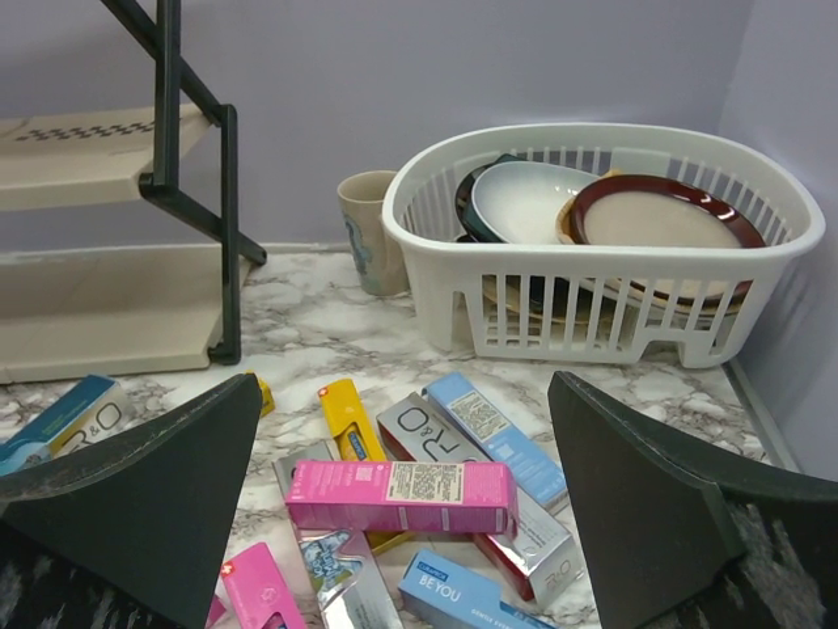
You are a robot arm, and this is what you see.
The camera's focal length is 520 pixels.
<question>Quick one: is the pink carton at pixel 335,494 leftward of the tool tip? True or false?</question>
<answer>true</answer>
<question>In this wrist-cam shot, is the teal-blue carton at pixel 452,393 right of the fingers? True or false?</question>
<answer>true</answer>
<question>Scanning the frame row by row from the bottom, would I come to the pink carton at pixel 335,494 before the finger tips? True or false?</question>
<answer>true</answer>
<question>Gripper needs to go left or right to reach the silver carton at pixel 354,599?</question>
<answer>left</answer>
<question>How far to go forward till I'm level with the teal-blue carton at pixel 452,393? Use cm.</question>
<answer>18 cm</answer>
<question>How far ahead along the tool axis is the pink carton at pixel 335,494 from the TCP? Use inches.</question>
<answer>2 in</answer>
